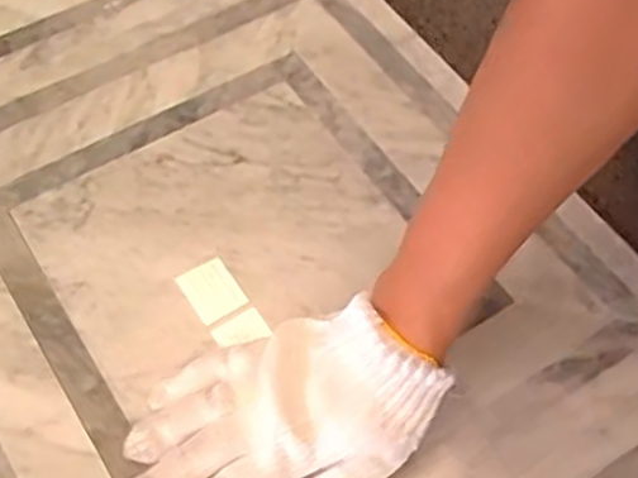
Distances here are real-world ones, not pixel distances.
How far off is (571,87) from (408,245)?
0.114 m

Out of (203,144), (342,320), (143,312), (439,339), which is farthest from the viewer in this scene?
(203,144)

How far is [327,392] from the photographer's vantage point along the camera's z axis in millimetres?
417

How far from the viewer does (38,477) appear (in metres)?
0.431

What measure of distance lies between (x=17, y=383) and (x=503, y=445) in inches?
10.39

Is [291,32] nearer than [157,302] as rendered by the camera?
No

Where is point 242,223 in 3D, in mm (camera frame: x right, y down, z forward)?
(-46, -9, 525)

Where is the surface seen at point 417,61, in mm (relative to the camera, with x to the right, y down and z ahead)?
(68, -122, 602)

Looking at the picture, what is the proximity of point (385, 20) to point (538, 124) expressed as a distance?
321 millimetres

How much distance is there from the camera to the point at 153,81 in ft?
1.929

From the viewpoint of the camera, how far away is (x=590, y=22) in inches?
11.79

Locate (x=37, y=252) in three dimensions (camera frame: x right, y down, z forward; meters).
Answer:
(-0.167, 0.008, 0.513)

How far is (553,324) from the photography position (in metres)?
0.486

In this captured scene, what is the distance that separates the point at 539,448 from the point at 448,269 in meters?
0.133

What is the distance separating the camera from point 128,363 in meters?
0.472

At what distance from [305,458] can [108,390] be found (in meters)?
0.122

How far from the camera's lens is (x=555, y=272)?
504 millimetres

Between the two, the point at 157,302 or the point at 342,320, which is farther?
the point at 157,302

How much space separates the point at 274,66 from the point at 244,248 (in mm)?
149

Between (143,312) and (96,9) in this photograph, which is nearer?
(143,312)

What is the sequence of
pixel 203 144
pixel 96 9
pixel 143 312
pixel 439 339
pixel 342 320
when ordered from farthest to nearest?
pixel 96 9
pixel 203 144
pixel 143 312
pixel 342 320
pixel 439 339

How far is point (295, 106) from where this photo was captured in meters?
0.574

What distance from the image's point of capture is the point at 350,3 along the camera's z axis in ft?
2.064
